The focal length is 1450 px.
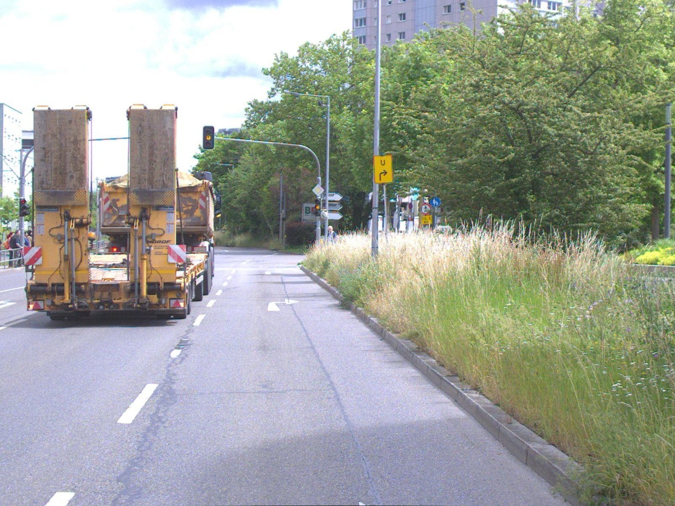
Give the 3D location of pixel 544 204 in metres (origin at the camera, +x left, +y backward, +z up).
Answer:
(-4.67, -32.69, 1.10)

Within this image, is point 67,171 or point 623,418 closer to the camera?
point 623,418

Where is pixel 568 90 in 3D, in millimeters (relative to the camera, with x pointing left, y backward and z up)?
(-5207, -32628, 3642)

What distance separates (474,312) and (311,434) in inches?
161

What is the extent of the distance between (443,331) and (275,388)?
2228 millimetres

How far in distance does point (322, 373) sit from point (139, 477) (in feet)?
21.7

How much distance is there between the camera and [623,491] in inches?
281

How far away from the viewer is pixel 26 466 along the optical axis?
9360 mm

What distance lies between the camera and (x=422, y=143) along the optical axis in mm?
35177

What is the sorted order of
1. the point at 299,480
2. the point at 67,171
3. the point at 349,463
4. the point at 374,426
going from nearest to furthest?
the point at 299,480 → the point at 349,463 → the point at 374,426 → the point at 67,171

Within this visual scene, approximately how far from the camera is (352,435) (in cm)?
1092

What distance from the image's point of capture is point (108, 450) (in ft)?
32.6

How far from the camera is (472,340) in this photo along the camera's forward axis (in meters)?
13.4

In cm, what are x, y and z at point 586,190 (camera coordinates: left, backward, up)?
(-579, -3363, 143)

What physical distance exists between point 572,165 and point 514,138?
196cm

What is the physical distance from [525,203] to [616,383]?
77.1ft

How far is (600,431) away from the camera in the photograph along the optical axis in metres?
8.08

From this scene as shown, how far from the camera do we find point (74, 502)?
8109 mm

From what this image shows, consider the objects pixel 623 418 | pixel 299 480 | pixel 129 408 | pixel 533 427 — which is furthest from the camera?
pixel 129 408

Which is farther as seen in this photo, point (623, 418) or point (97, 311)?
point (97, 311)

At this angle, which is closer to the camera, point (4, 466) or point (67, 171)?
point (4, 466)

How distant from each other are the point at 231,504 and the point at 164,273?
14.8 meters

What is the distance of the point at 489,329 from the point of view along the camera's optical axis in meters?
13.0
